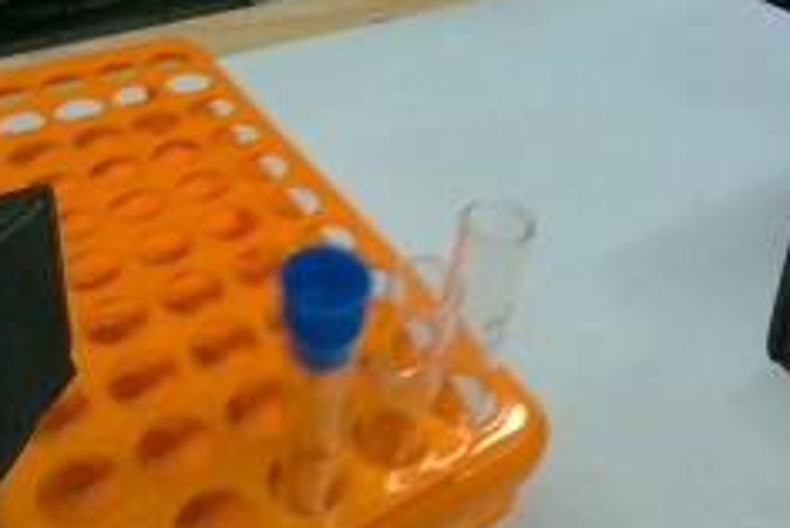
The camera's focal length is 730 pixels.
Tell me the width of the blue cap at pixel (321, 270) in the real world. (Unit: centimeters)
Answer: 1.4 centimeters
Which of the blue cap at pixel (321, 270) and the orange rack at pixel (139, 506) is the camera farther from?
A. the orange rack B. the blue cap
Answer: A.
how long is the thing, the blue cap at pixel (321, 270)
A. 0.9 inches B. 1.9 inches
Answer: A.
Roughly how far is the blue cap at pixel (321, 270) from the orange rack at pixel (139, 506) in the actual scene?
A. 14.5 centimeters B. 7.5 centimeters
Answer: B.
